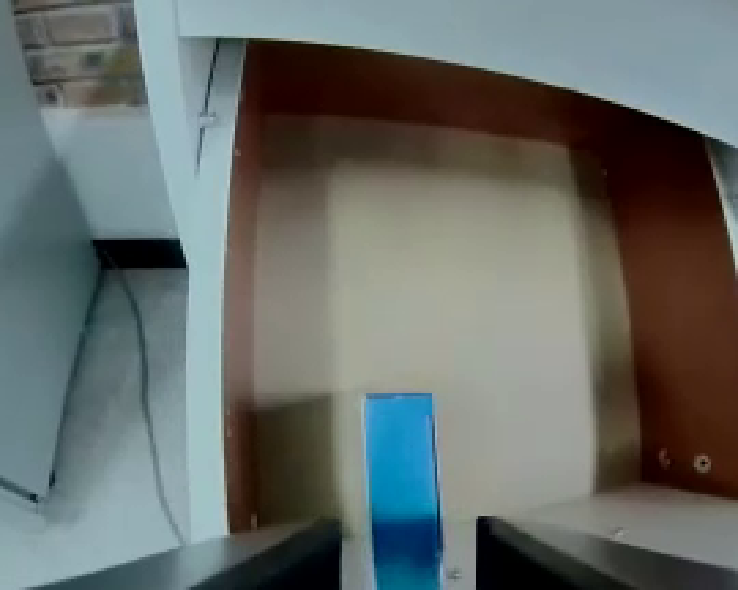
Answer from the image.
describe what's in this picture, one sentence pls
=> A gripper's dark fingertips are on either side of a blue box-like object over an open drawer with brown sides and a pale bottom, with a cable on the floor to the left.
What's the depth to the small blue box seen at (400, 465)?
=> 11.5 centimetres
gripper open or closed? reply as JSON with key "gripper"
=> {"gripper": "open"}
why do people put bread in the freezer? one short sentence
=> Freezing keeps it from going moldy or stale for longer.
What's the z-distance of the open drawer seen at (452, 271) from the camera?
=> 29.0 centimetres
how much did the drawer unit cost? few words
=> Can't tell from the photo.
